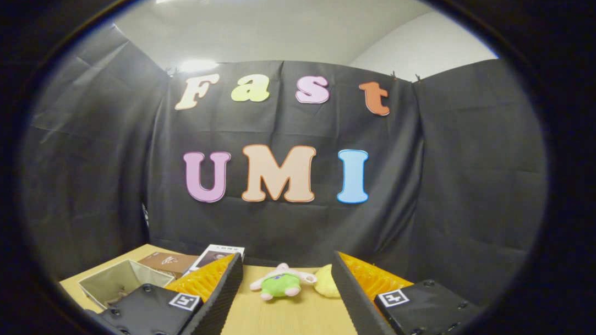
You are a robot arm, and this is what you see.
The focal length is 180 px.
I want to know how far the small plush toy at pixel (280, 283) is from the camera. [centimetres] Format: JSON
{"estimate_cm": 45.9}

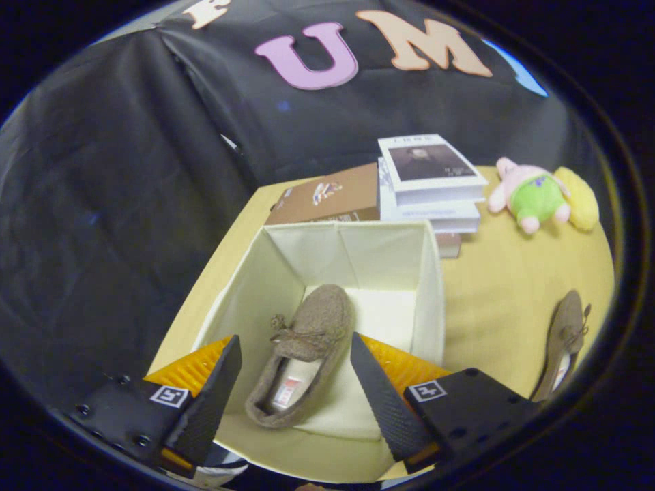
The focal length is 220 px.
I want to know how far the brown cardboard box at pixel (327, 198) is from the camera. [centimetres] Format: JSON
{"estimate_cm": 45.0}

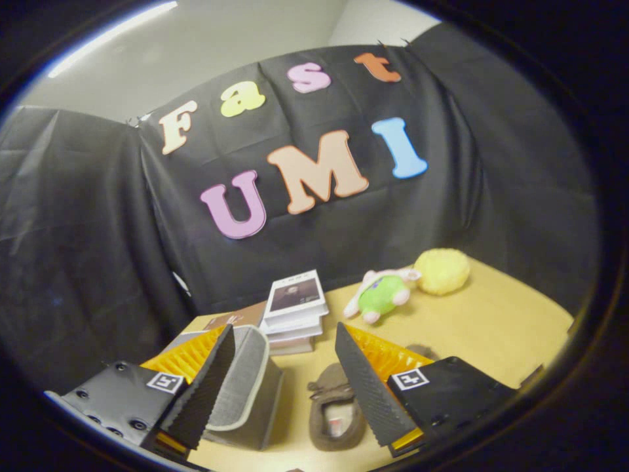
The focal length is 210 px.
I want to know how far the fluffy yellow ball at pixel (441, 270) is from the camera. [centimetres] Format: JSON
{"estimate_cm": 52.3}

